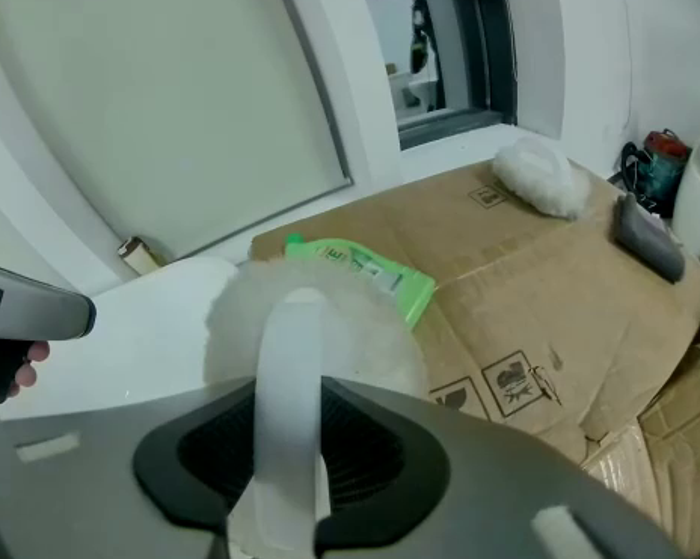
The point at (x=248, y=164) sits 571mm from the camera.
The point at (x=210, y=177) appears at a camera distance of 549mm.
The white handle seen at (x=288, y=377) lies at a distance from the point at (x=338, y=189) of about 710mm.
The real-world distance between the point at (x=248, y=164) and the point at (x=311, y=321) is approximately 647mm.
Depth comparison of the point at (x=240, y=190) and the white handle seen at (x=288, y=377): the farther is the point at (x=240, y=190).
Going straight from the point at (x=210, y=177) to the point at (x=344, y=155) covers 406mm.
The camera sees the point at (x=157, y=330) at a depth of 557mm.
